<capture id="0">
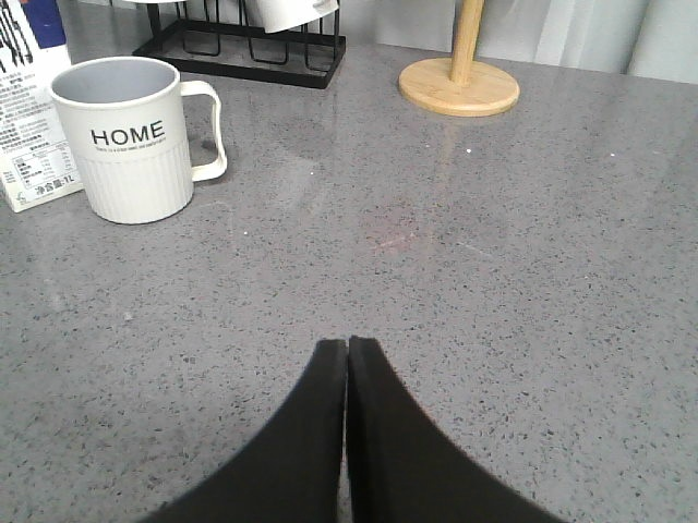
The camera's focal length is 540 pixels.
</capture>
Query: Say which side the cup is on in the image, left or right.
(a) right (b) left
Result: (b) left
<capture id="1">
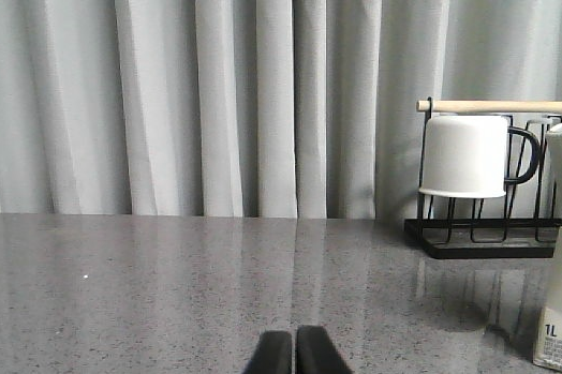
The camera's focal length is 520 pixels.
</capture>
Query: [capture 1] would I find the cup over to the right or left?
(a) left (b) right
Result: (b) right
